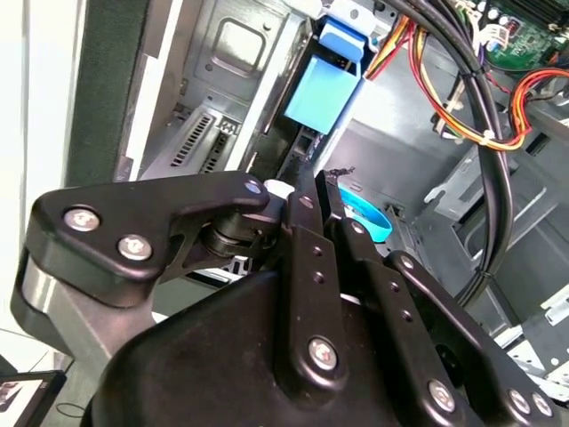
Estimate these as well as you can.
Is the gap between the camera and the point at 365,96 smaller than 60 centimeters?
yep
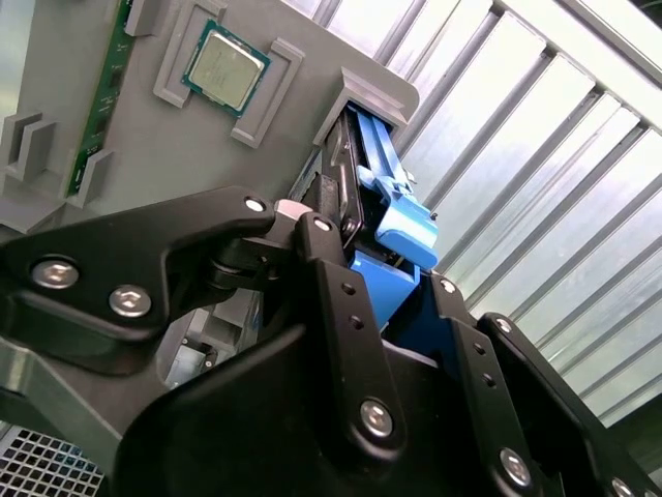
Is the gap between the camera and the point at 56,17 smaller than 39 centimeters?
yep
